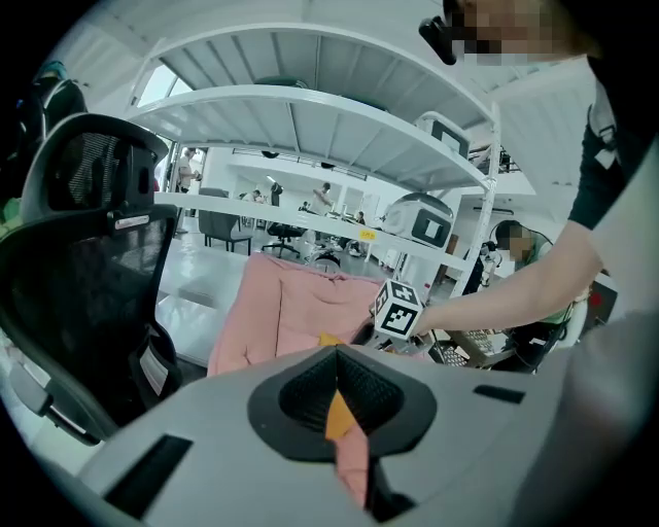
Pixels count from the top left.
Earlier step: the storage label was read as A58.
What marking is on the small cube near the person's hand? Black and white square marker patterns
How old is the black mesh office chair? I can't tell the chair's age from the photo.
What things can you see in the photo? Office chairs, white metal shelves, pink padded fabric, a marker cube, people, a gripper
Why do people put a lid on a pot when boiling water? A lid keeps the heat in so the water boils faster.
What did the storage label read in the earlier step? The storage label read A58.
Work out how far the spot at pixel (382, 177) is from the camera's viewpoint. About 100.4 cm
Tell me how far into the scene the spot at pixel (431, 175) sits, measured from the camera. About 73.7 cm
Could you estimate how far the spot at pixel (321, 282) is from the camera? About 53.4 cm
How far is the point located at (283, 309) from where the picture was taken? About 50.6 cm
